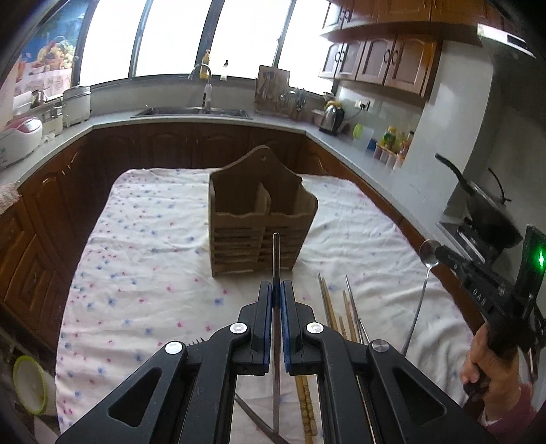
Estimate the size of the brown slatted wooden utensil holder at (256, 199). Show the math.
Physical size: about 19.2 cm
Edges: (257, 146), (267, 269)
Size in pixels = sqrt((267 - 257)^2 + (269 - 146)^2) = 123 px
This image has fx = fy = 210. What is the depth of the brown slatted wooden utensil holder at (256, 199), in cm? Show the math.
Distance = focal length * physical size / size in pixels = 210 * 19.2 / 123 = 32.8 cm
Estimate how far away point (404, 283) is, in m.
0.394
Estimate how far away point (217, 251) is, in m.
0.286
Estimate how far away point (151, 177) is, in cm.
49.1
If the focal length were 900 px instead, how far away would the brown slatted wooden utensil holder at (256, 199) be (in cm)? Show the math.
Distance = focal length * physical size / size in pixels = 900 * 19.2 / 123 = 140.5 cm
